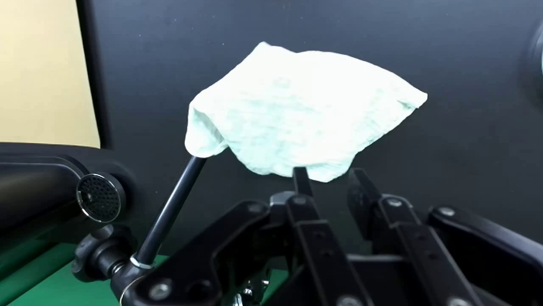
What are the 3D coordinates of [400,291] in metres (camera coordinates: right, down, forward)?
(0.034, 0.037, 0.084)

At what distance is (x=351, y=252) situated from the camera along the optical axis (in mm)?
502

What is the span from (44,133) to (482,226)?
66.3 cm

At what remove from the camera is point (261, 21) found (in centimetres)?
43.6

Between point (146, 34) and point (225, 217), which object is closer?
point (225, 217)

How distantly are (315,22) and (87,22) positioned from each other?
1.168ft

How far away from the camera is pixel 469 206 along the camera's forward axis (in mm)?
448

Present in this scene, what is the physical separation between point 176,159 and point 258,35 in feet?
0.787

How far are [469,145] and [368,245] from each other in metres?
0.206

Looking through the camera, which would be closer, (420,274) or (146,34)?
(420,274)

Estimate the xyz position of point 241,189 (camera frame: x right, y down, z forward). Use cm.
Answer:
(-5.3, 5.8, 51.3)

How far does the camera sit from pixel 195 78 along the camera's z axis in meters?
0.477

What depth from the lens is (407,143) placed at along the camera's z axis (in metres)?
0.440

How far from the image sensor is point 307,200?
0.425ft

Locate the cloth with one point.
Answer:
(305, 110)

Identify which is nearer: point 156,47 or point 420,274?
point 420,274

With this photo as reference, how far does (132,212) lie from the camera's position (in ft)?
1.870

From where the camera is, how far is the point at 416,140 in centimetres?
43.7
